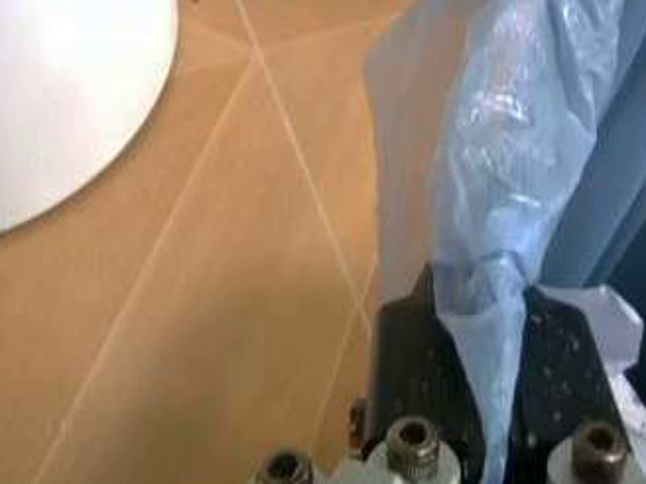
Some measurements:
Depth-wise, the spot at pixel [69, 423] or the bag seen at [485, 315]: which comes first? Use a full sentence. The spot at pixel [69, 423] and the bag seen at [485, 315] differ in depth, and the closer of them is the bag seen at [485, 315].
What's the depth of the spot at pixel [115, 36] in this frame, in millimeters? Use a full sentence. Relative to the camera, the spot at pixel [115, 36] sits at a depth of 416 mm.
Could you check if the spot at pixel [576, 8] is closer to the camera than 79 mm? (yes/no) No.
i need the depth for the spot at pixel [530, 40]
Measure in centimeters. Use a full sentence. Relative to the camera, the spot at pixel [530, 40] sits at a depth of 10.2 cm.
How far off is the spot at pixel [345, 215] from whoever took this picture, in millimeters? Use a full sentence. In camera coordinates, the spot at pixel [345, 215] has a depth of 479 mm.
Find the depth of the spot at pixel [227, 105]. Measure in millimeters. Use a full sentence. Along the camera's viewing axis, the spot at pixel [227, 105] is 511 mm out.
